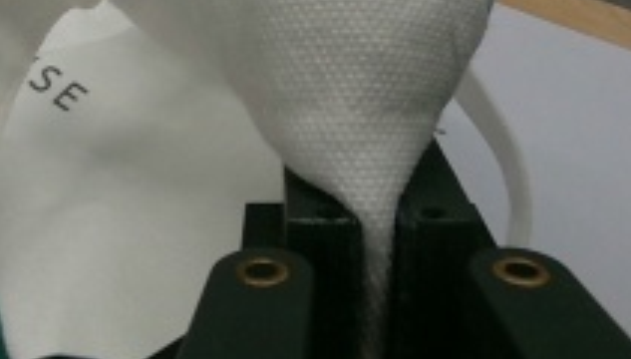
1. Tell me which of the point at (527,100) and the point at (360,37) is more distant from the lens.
The point at (527,100) is more distant.
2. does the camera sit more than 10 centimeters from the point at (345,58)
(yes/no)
No.
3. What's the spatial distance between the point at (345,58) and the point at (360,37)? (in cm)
approx 0.3 centimeters
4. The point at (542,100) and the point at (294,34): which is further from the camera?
I'd go with the point at (542,100).
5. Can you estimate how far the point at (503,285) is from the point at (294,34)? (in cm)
Approximately 4.0 centimeters.
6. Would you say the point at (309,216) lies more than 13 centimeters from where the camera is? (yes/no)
No.
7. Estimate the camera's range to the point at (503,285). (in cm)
Estimated at 7.1 centimeters.
